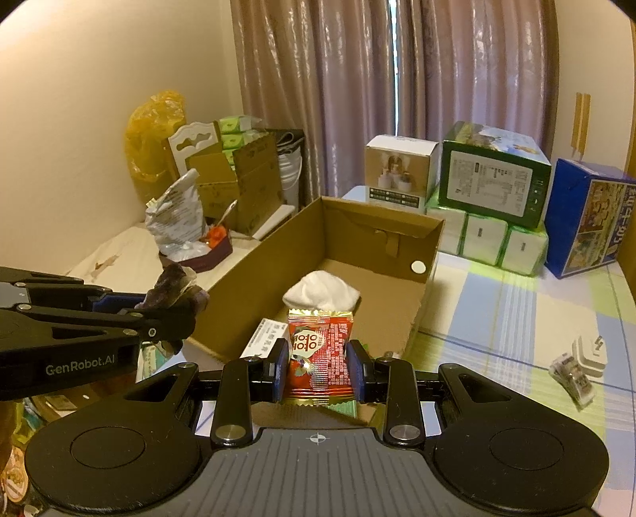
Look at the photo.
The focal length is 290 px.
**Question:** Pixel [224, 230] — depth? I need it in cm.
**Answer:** Approximately 114.5 cm.

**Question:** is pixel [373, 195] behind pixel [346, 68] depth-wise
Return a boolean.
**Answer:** False

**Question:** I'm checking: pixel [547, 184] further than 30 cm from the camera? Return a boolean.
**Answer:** True

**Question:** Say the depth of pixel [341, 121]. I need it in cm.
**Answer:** Approximately 151.9 cm.

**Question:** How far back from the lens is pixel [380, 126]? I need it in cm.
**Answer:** Approximately 144.9 cm.

